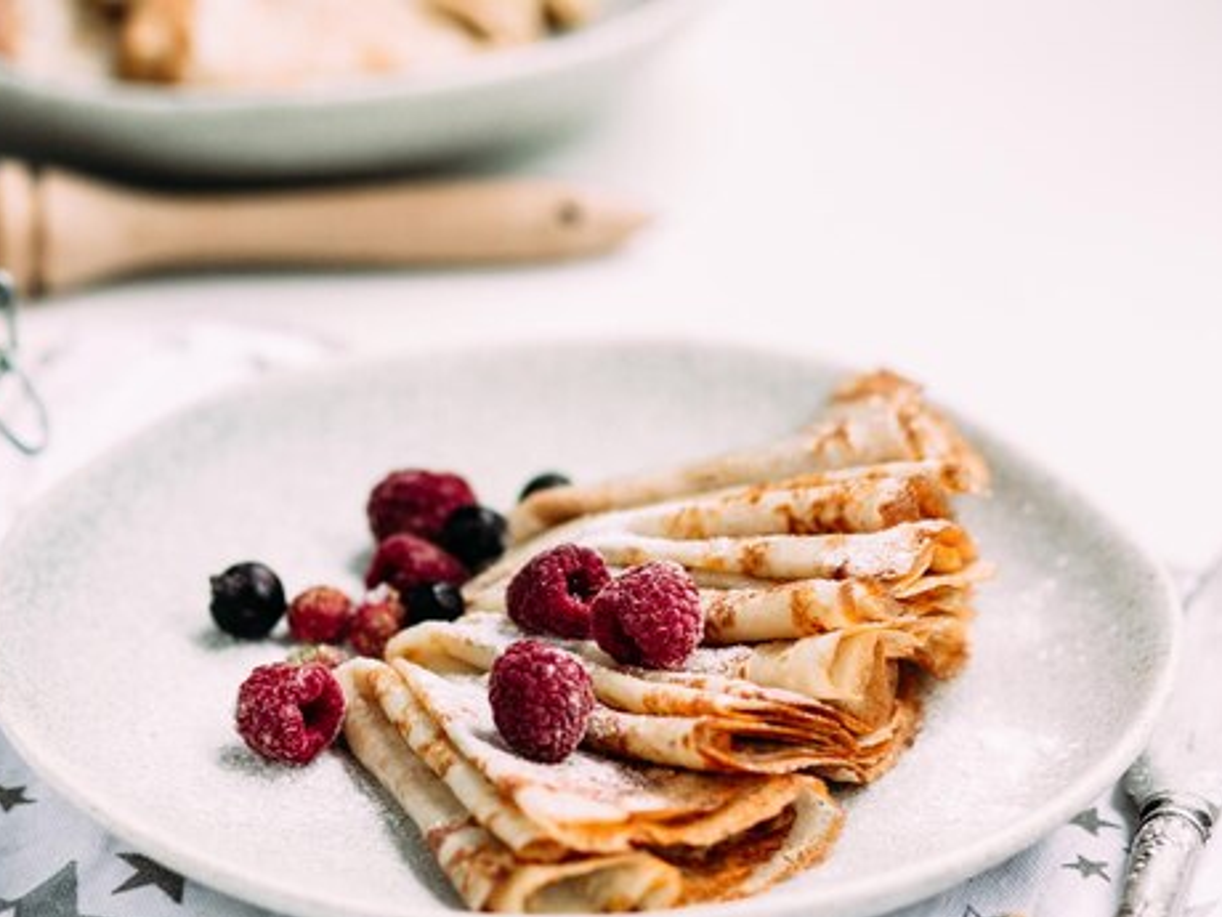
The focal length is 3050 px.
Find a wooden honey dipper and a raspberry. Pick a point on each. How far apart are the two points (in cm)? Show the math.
Wooden honey dipper: pixel (259, 227), depth ≈ 84.1 cm
Raspberry: pixel (540, 700), depth ≈ 57.4 cm
Offset across the image ≈ 13.9 cm
Depth offset = 84.1 - 57.4 = 26.7 cm
Straight-line distance = √(offset across the image² + depth offset²) = √(13.9² + 26.7²) = 30.1 cm
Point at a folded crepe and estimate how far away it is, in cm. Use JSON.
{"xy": [713, 700], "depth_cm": 58.3}
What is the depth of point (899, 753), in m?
0.60
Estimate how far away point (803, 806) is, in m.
0.58
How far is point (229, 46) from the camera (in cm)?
83.7
